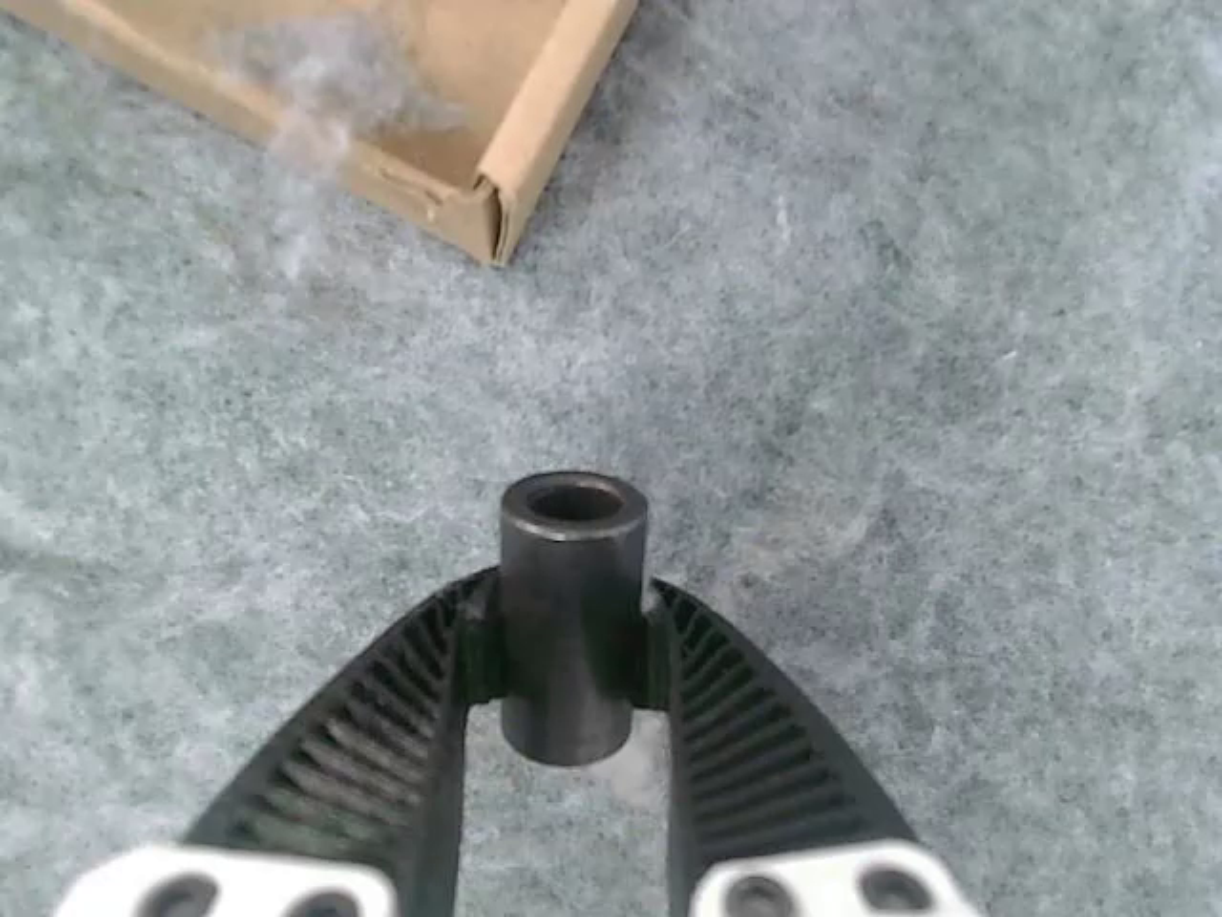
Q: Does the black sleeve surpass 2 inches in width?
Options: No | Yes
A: No
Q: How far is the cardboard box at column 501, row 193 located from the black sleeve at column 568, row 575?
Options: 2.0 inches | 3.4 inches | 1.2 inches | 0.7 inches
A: 2.0 inches
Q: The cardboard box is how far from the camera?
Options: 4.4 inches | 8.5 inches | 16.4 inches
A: 4.4 inches
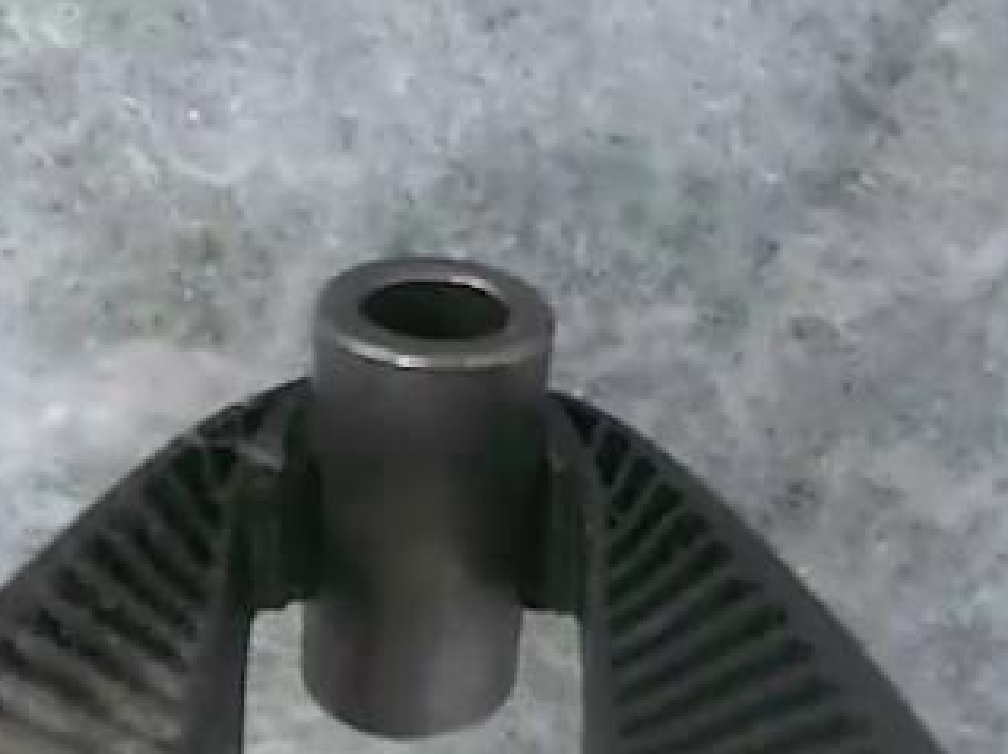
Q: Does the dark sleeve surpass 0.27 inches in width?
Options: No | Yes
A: Yes
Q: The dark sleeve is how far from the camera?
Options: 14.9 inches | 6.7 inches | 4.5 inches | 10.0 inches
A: 4.5 inches
